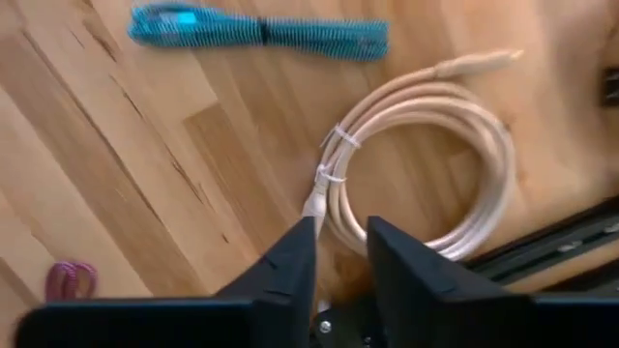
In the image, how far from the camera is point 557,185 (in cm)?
24.8

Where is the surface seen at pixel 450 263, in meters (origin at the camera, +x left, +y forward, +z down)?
(-0.030, 0.070, 0.020)

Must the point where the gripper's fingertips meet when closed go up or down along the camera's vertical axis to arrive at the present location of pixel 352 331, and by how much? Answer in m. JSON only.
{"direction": "down", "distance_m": 0.106}

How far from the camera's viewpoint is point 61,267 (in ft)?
0.855

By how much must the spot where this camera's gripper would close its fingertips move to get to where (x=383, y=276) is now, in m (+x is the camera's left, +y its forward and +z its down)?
(-0.009, -0.021, 0.010)

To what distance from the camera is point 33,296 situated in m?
0.267

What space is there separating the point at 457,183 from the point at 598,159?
0.110 metres

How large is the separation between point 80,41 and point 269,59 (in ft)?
0.433

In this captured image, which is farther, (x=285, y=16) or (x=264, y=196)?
(x=264, y=196)

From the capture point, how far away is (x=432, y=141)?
0.238m

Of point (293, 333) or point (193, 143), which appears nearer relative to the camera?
point (293, 333)

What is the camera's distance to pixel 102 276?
0.264 metres

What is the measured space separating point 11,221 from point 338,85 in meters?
0.282

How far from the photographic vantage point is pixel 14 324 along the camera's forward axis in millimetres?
274

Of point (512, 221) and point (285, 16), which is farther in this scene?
point (512, 221)

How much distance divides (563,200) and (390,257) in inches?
9.81

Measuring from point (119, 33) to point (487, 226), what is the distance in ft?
0.971

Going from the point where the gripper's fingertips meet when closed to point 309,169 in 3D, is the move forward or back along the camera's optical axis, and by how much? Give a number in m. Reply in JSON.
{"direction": "forward", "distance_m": 0.133}

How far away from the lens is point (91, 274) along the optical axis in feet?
0.860

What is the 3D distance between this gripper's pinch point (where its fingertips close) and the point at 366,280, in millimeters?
177

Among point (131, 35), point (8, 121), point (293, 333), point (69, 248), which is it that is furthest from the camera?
point (69, 248)

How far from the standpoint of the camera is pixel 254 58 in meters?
0.221

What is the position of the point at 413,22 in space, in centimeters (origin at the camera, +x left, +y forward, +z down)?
(-6.8, 21.7, -10.6)

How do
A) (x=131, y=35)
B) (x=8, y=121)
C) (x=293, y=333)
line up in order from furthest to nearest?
1. (x=8, y=121)
2. (x=131, y=35)
3. (x=293, y=333)

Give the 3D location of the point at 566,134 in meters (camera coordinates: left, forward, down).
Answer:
(-0.192, 0.237, -0.031)

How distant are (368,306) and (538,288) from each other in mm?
140

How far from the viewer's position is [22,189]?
24.3cm
